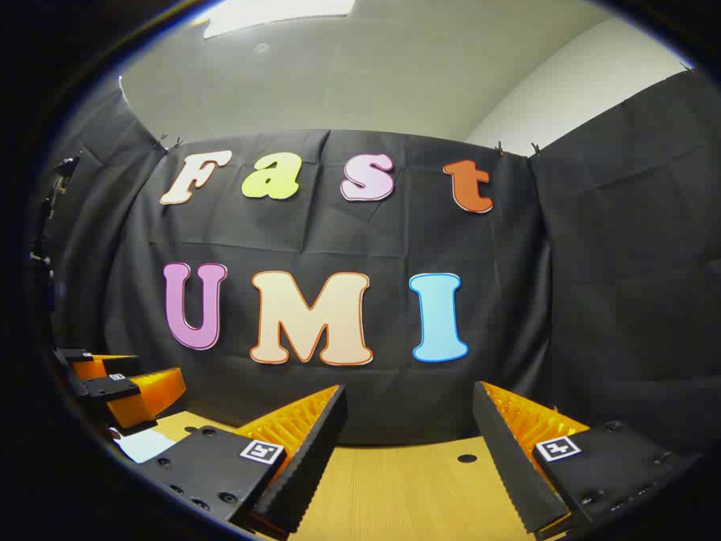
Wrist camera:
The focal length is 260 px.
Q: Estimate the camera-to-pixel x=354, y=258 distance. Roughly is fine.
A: 703 mm
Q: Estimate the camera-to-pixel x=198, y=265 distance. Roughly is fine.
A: 673 mm
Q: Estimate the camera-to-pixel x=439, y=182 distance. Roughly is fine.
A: 769 mm
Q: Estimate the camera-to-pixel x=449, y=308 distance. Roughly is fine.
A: 660 mm
